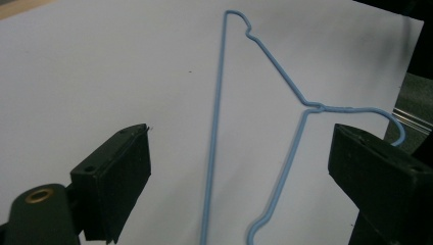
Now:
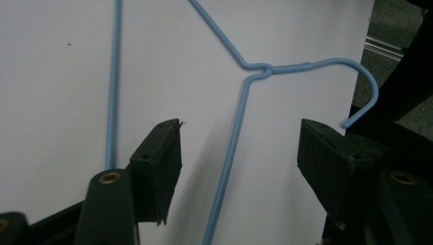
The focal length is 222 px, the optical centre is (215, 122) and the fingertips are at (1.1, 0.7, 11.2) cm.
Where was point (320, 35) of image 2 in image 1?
[361, 91]
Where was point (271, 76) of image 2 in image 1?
[323, 112]
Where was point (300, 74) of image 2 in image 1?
[345, 114]
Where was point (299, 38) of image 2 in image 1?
[345, 91]
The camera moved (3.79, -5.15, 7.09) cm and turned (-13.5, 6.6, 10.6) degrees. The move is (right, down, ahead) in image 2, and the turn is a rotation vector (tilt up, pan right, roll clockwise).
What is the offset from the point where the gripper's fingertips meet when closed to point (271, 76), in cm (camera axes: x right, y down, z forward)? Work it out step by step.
Match in image 1: (323, 112)
Lens distortion: small
Corrected for the turn = (323, 112) rotated by (13.5, -6.6, -10.6) degrees = (289, 42)
Parallax in y = 42 − 76 = -34 px
Pixels from centre = 42 − 122 = -80 px
Depth = (focal length × move down − pixels from centre × move ahead) ÷ parallax = (222 × (-5.15) − (-80) × 7.09) ÷ (-34) = (-1143.3 − (-567.2)) ÷ (-34) = -576.1 ÷ (-34) = 16.9 cm
Right of the camera = (x − centre x) × depth ÷ focal length = (271 − 215) × 16.9 ÷ 222 = 4.3 cm
Down from the camera = (y − centre y) × depth ÷ focal length = (76 − 122) × 16.9 ÷ 222 = -3.5 cm
From the fingertips = (right, down, depth) − fingertips = (4.3, -3.5, 16.9) − (1.1, 0.7, 11.2) = (3.2, -4.2, 5.7) cm
Would the fingertips close on that exact spot? no
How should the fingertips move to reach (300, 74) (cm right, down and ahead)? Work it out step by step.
Match in image 1: (345, 114)
Lens distortion: small
Corrected for the turn = (345, 114) rotated by (13.5, -6.6, -10.6) degrees = (310, 41)
Parallax in y = 41 − 74 = -33 px
Pixels from centre = 41 − 122 = -81 px
Depth = (focal length × move down − pixels from centre × move ahead) ÷ parallax = (222 × (-5.15) − (-81) × 7.09) ÷ (-33) = (-1143.3 − (-574.29)) ÷ (-33) = -569.01 ÷ (-33) = 17.2 cm
Right of the camera = (x − centre x) × depth ÷ focal length = (300 − 215) × 17.2 ÷ 222 = 6.6 cm
Down from the camera = (y − centre y) × depth ÷ focal length = (74 − 122) × 17.2 ÷ 222 = -3.7 cm
From the fingertips = (right, down, depth) − fingertips = (6.6, -3.7, 17.2) − (1.1, 0.7, 11.2) = (5.5, -4.4, 6.0) cm
Would the fingertips close on that exact spot? no
